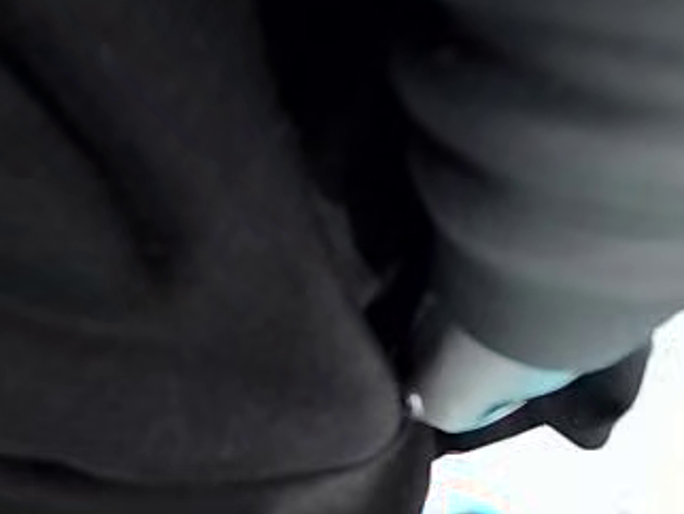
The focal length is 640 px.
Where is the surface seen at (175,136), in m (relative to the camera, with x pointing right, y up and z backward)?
(-0.015, 0.011, -0.058)

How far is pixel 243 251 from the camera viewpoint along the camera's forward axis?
63 millimetres

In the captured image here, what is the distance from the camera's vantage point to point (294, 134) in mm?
64

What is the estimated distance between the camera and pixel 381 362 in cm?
7.7

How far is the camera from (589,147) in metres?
0.054

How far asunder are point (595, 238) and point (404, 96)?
2.1cm

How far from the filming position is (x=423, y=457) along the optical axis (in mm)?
89

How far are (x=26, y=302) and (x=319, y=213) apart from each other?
31mm

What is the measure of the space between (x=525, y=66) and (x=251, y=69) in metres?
0.023

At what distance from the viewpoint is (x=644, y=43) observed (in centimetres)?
4.7

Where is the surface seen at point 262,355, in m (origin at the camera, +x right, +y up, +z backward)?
(-0.009, -0.011, -0.068)

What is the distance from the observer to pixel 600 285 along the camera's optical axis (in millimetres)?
65

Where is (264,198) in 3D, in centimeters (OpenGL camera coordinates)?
(-0.8, 0.6, -6.3)

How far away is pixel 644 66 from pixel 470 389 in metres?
0.044

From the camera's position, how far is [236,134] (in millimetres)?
60

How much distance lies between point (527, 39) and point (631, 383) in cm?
6.8

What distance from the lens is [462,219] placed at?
65 mm
